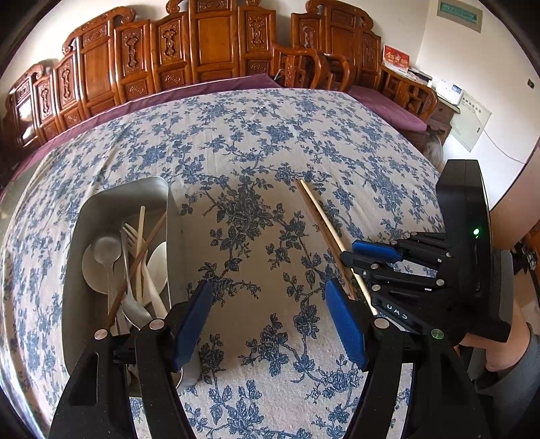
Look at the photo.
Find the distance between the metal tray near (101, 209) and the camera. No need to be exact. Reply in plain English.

Roughly 7 in.

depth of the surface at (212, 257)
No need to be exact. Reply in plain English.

Estimated at 8 in.

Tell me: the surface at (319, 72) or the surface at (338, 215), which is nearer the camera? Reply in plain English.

The nearer one is the surface at (338, 215).

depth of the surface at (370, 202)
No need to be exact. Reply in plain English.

I'd say 11 in.

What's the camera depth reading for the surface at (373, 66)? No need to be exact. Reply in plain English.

Depth: 39 in.

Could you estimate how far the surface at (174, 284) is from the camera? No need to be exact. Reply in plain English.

Looks like 6 in.

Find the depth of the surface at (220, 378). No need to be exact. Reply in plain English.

Roughly 6 in from the viewpoint.

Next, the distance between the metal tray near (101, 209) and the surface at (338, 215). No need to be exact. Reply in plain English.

12 in

